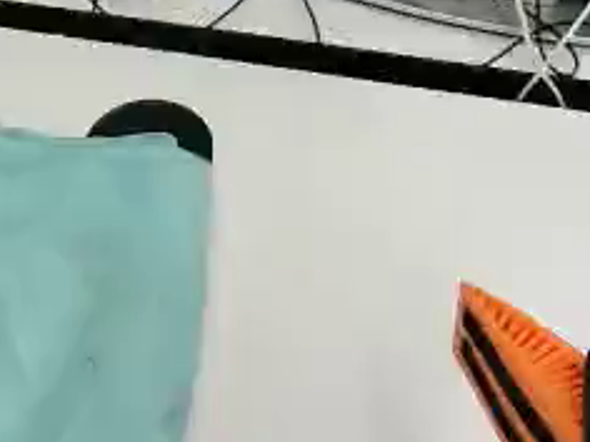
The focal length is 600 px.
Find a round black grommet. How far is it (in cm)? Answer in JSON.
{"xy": [156, 126], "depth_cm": 40.5}
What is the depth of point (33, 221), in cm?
34.8
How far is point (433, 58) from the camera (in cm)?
44.3
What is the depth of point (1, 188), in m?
0.359
